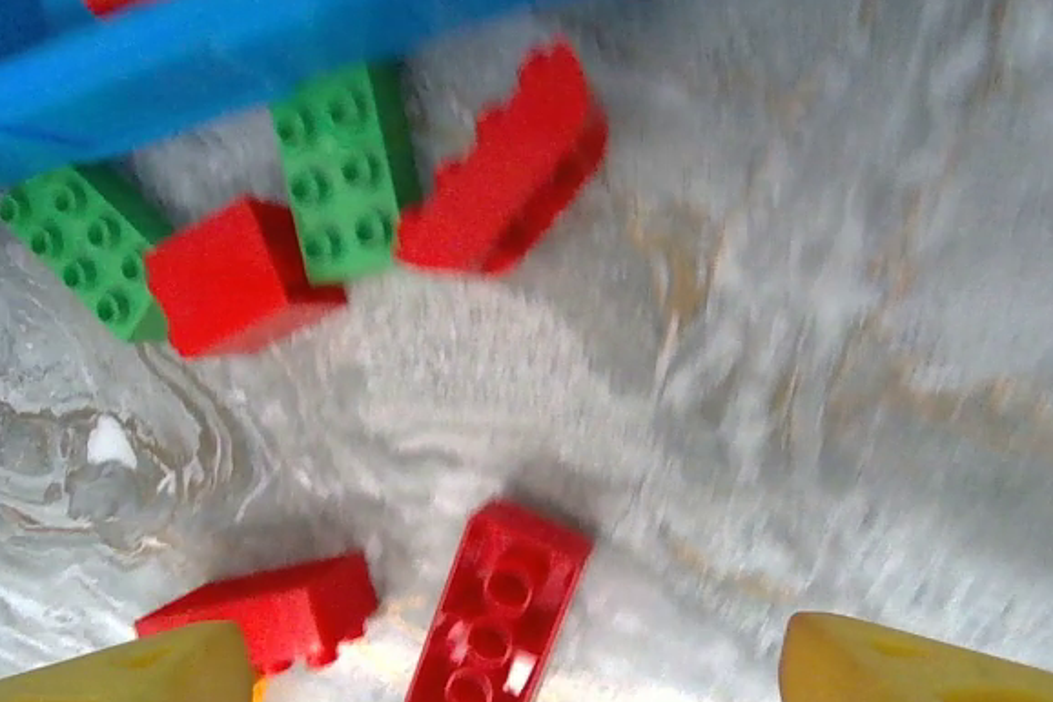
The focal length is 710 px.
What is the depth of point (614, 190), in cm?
18.7
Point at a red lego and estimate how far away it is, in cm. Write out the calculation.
Position in the image: (520, 564)
Opposite edges: (437, 608), (549, 652)
Size in pixels = sqrt((549 - 437)^2 + (652 - 608)^2) = 120 px
True size: about 3.2 cm
Distance from the camera = focal length * true size / size in pixels = 710 * 3.2 / 120 = 18.9 cm
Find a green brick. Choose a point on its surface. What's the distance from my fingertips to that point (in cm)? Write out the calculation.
Where the fingertips would meet: at (516, 653), depth: about 9.3 cm
Green brick: at (82, 219), depth: about 21.5 cm
Ahead = object depth - fingertip depth = 21.5 - 9.3 = 12.2 cm
Right of the fingertips: about -13.1 cm
Down from the fingertips: about -8.5 cm
Straight-line distance = sqrt(ahead^2 + right^2 + down^2) = sqrt(12.2^2 + (-13.1)^2 + (-8.5)^2) = 19.8 cm
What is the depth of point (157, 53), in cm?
16.1
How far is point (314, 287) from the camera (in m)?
0.20
